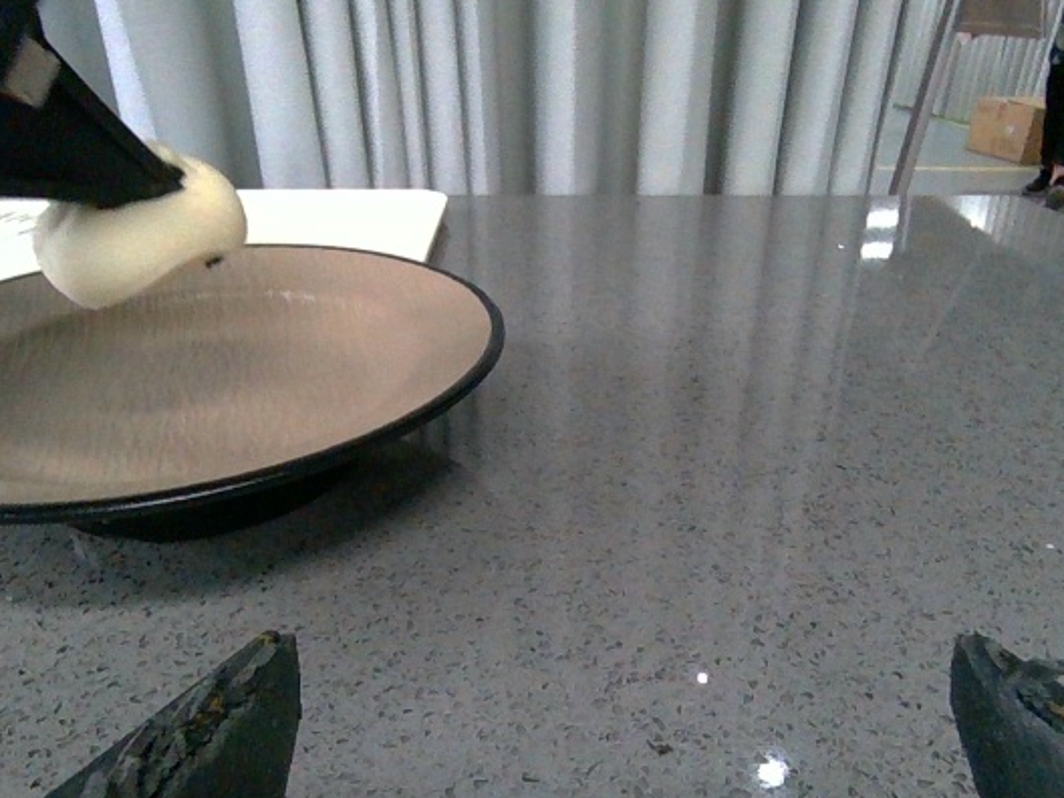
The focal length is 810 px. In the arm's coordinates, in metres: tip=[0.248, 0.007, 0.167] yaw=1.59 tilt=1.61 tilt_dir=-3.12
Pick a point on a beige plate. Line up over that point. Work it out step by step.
Beige plate: at (240, 377)
Going straight down, the gripper lands: below the image
Offset right in the image ≈ -0.133 m
Offset up in the image ≈ 0.227 m
Image right, in the arm's axes = (cos(yaw), sin(yaw)) = (cos(1.59), sin(1.59)) = (-0.019, 1.000)
Image up, in the arm's axes = (-sin(yaw), cos(yaw)) = (-1.000, -0.019)
Move = offset right × image right + offset up × image up = -0.133 × (-0.019, 1.000) + 0.227 × (-1.000, -0.019) = (-0.224, -0.137) m
Goal = tip + move = (0.248, 0.007) + (-0.224, -0.137) = (0.024, -0.130) m
Length of the move = √((-0.224)² + (-0.137)²) = 0.263 m
Lined up to begin with (within 0.02 m)? 0.263 ≥ 0.02, so no
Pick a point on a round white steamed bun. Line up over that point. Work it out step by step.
Round white steamed bun: at (101, 256)
Going straight down, the gripper lands: below the image
Offset right in the image ≈ -0.164 m
Offset up in the image ≈ 0.204 m
Image right, in the arm's axes = (cos(yaw), sin(yaw)) = (cos(1.59), sin(1.59)) = (-0.019, 1.000)
Image up, in the arm's axes = (-sin(yaw), cos(yaw)) = (-1.000, -0.019)
Move = offset right × image right + offset up × image up = -0.164 × (-0.019, 1.000) + 0.204 × (-1.000, -0.019) = (-0.201, -0.168) m
Goal = tip + move = (0.248, 0.007) + (-0.201, -0.168) = (0.047, -0.161) m
Length of the move = √((-0.201)² + (-0.168)²) = 0.262 m
Lined up to begin with (within 0.02 m)? 0.262 ≥ 0.02, so no
